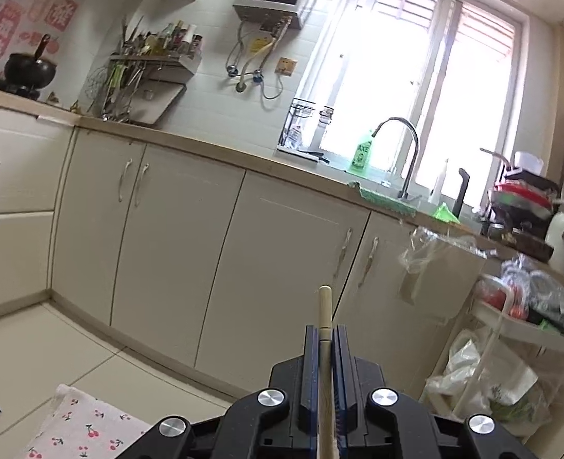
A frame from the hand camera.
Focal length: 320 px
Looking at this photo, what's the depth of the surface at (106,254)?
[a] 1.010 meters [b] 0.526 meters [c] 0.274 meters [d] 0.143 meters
a

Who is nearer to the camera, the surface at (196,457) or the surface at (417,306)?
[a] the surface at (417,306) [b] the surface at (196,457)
b

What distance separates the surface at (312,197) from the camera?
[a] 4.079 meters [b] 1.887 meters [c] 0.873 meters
c

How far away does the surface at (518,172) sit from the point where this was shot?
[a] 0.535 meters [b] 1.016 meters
b

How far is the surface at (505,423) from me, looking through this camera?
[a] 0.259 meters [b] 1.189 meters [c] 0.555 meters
c

